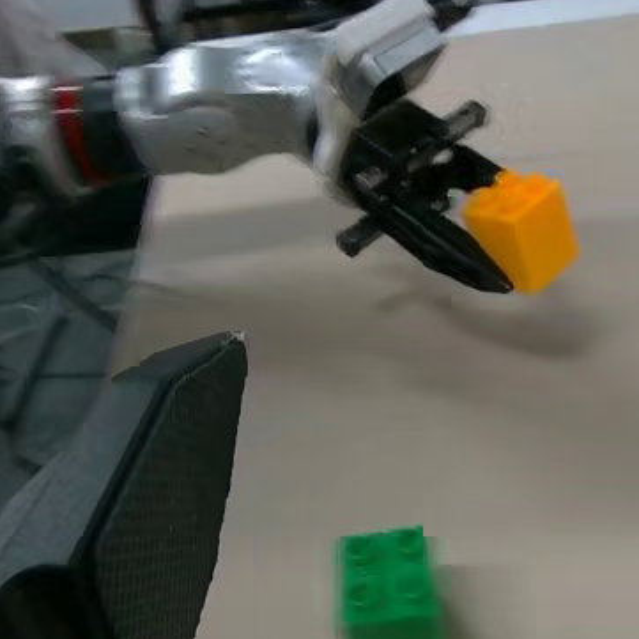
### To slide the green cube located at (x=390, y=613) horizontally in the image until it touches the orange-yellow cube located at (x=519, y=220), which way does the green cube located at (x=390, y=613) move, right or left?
right

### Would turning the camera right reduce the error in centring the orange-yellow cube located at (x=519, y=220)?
yes

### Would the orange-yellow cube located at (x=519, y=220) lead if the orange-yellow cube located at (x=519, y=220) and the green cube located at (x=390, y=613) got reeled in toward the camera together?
no

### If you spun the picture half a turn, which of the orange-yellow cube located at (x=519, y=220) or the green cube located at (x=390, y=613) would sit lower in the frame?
the orange-yellow cube

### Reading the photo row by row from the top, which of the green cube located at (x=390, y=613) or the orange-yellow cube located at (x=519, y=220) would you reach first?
the orange-yellow cube

